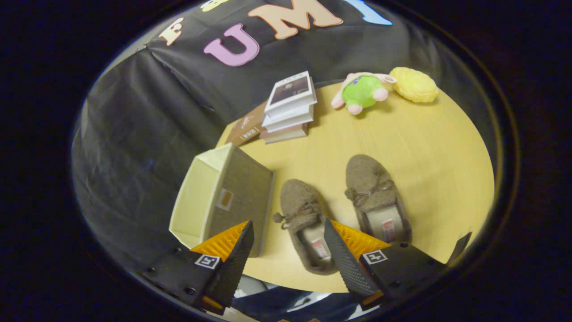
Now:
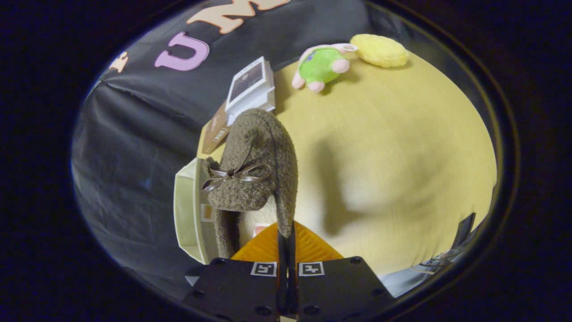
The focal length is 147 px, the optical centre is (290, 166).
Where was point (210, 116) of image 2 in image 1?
[240, 115]
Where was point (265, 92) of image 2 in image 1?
[307, 104]
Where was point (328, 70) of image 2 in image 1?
[369, 96]
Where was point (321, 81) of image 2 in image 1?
[360, 105]
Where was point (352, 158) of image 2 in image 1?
hidden
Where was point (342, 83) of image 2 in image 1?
[376, 111]
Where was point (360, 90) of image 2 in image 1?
[391, 120]
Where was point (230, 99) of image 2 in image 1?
[271, 103]
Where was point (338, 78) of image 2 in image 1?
[374, 106]
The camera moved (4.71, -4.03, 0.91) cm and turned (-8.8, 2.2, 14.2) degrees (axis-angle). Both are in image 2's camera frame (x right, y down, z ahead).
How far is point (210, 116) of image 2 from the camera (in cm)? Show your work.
In image 1: (240, 115)
Lens distortion: too large to triangulate
Depth by eye ≈ 90.2 cm
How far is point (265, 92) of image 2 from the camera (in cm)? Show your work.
In image 1: (307, 104)
Lens distortion: too large to triangulate
Depth by eye ≈ 36.2 cm
